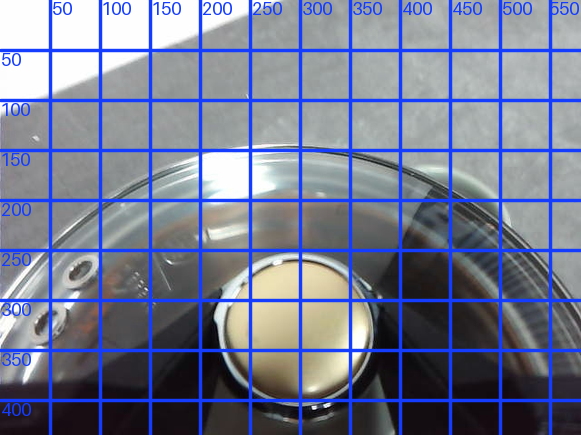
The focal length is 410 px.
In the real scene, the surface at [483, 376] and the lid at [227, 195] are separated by 5.3 in, point to point.
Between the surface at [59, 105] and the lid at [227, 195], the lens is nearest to the lid at [227, 195].
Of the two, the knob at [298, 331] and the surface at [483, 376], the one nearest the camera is the surface at [483, 376].
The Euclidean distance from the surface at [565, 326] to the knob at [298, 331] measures 4.1 in.
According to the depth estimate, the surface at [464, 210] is 6.8 in from the camera.
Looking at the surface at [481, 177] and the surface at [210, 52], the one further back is the surface at [210, 52].
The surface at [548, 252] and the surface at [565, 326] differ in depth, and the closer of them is the surface at [565, 326].
